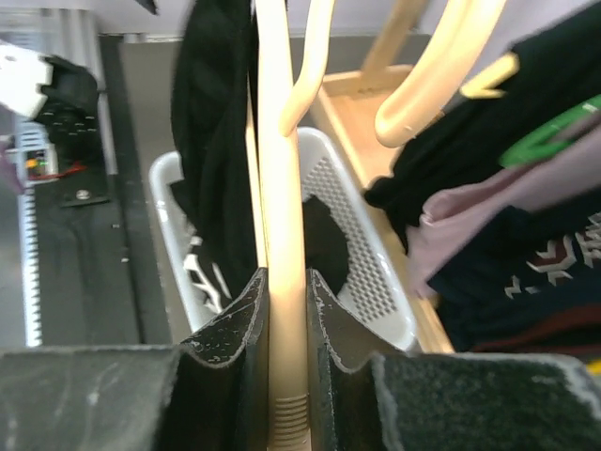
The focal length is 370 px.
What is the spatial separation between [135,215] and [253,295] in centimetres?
51.2

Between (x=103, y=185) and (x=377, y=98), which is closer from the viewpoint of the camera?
(x=103, y=185)

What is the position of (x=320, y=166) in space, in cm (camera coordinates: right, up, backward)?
(3.2, 9.6, -57.5)

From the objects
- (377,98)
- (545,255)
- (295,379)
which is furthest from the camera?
(377,98)

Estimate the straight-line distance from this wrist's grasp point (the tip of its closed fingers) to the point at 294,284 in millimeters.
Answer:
29

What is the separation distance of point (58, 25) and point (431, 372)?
85.1 centimetres

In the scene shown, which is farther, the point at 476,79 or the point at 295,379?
the point at 476,79

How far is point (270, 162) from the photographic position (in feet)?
0.402

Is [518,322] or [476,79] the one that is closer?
[476,79]

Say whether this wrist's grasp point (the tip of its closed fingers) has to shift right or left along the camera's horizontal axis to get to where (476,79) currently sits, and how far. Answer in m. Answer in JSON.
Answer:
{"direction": "right", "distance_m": 0.129}

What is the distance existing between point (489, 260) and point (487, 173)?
21.4 cm

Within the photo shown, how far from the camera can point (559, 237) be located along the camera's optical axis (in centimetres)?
47.4

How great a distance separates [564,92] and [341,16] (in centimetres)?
71.9

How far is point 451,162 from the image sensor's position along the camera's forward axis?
0.370m

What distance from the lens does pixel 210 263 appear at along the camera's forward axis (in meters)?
0.417

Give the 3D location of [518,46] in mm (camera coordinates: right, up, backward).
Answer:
(143, 119, -238)

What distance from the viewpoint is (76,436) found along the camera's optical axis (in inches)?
1.18

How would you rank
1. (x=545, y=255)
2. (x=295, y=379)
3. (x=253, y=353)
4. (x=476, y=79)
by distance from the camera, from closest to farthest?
(x=253, y=353) → (x=295, y=379) → (x=476, y=79) → (x=545, y=255)

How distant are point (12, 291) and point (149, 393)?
57.4cm

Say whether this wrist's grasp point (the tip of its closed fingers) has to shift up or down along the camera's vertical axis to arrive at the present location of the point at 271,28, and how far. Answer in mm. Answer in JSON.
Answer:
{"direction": "up", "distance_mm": 94}

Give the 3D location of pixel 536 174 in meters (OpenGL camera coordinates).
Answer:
(0.188, 0.043, -0.290)

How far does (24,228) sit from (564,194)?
732 millimetres

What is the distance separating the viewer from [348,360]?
2.64 inches

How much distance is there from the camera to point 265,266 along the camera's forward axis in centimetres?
13.4

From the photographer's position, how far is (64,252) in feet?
1.658

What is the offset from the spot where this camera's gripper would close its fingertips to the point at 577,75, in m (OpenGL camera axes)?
(0.194, 0.125, -0.100)

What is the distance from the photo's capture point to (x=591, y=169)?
370 millimetres
